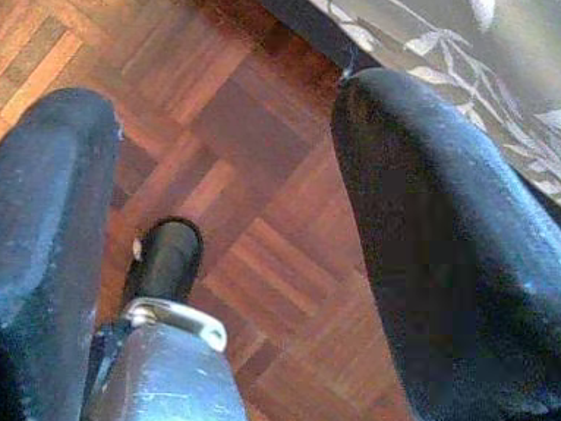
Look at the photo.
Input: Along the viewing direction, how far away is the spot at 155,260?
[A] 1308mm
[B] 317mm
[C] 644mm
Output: C
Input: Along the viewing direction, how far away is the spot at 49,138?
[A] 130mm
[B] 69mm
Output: B
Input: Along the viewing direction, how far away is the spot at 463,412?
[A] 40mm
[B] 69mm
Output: B
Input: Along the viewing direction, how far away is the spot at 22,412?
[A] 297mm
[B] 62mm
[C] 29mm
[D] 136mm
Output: B
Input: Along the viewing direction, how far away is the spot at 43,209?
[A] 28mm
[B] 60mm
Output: B
